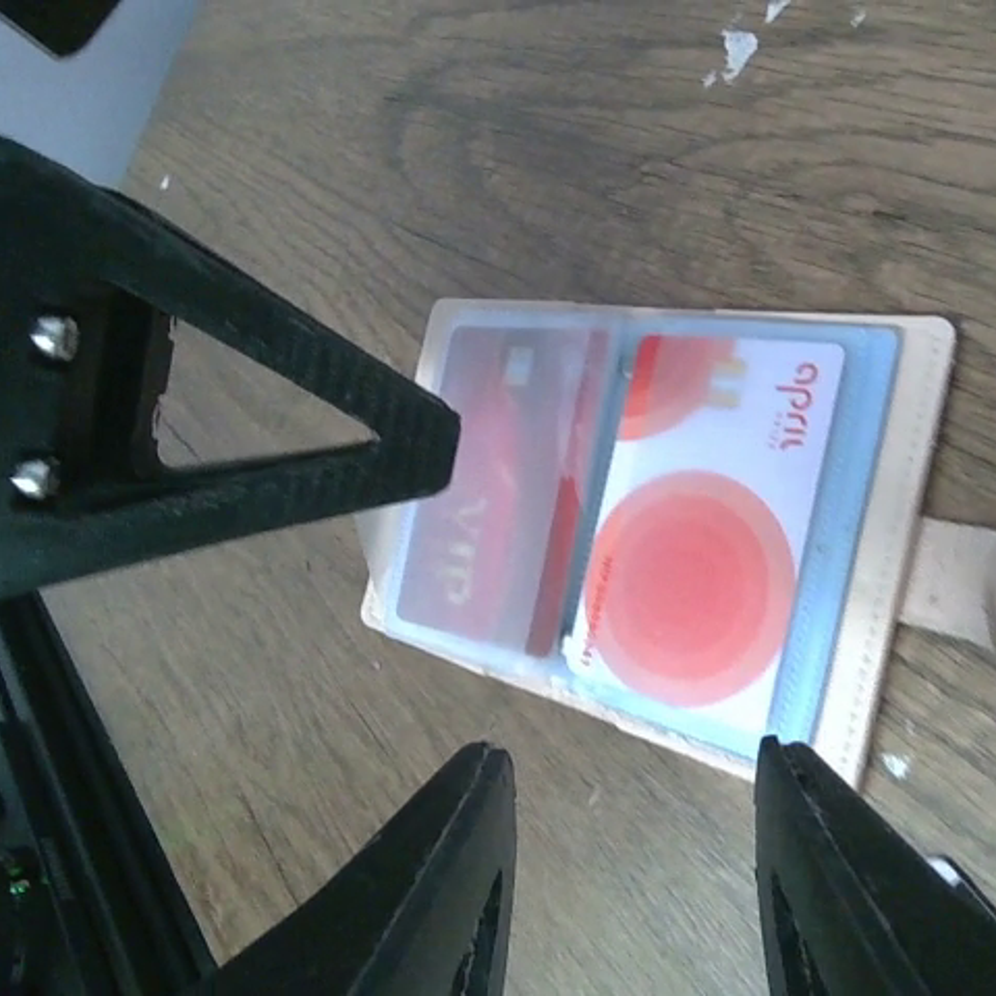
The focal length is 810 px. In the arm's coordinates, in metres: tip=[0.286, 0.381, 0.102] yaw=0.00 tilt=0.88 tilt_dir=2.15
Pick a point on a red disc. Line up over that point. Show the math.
Red disc: pixel (692, 571)
Spot straight below the gripper: (860, 760)
Error right in the image ~ -0.034 m
Error up in the image ~ 0.041 m
Image right, in the arm's axes = (cos(yaw), sin(yaw)) = (cos(0.00), sin(0.00)) = (1.000, 0.000)
Image up, in the arm's axes = (-sin(yaw), cos(yaw)) = (0.000, 1.000)
Move = error right * image right + error up * image up = -0.034 * (1.000, 0.000) + 0.041 * (0.000, 1.000) = (-0.034, 0.041) m
Goal = tip + move = (0.286, 0.381) + (-0.034, 0.041) = (0.252, 0.422) m
Length of the move = sqrt((-0.034)**2 + 0.041**2) = 0.053 m
Lined up before moving (within 0.02 m)? 0.053 >= 0.02, so no
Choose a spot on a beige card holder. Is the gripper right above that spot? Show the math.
Beige card holder: pixel (930, 575)
Spot straight below the gripper: (860, 760)
Error right in the image ~ 0.016 m
Error up in the image ~ 0.036 m
Image right, in the arm's axes = (cos(yaw), sin(yaw)) = (cos(0.00), sin(0.00)) = (1.000, 0.000)
Image up, in the arm's axes = (-sin(yaw), cos(yaw)) = (0.000, 1.000)
Move = error right * image right + error up * image up = 0.016 * (1.000, 0.000) + 0.036 * (0.000, 1.000) = (0.016, 0.036) m
Goal = tip + move = (0.286, 0.381) + (0.016, 0.036) = (0.302, 0.417) m
Length of the move = sqrt(0.016**2 + 0.036**2) = 0.039 m
Lined up (within 0.02 m)? 0.039 >= 0.02, so no
